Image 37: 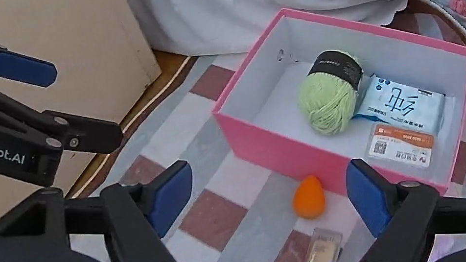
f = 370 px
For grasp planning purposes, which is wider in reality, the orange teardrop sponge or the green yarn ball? green yarn ball
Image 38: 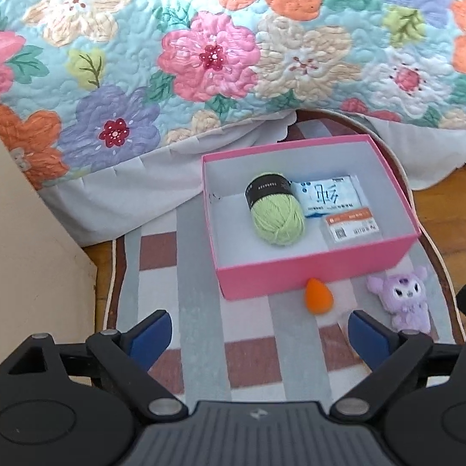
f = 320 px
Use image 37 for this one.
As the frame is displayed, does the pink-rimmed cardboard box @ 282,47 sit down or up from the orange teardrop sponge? up
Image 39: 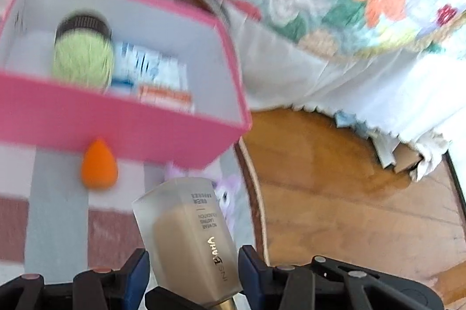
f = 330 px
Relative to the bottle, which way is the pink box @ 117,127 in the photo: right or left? left
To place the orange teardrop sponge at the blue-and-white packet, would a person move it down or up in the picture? up
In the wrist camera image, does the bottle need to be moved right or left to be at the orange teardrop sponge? left
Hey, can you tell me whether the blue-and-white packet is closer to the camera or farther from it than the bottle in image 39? farther
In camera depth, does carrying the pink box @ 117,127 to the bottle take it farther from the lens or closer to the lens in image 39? closer
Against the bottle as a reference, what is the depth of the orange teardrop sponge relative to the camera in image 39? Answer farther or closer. farther
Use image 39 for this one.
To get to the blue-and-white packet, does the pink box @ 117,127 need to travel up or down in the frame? up
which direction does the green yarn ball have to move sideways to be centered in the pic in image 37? left
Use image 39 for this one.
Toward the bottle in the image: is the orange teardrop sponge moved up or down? down
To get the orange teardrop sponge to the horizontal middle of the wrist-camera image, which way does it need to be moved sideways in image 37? left
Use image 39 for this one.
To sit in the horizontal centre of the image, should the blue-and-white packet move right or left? right
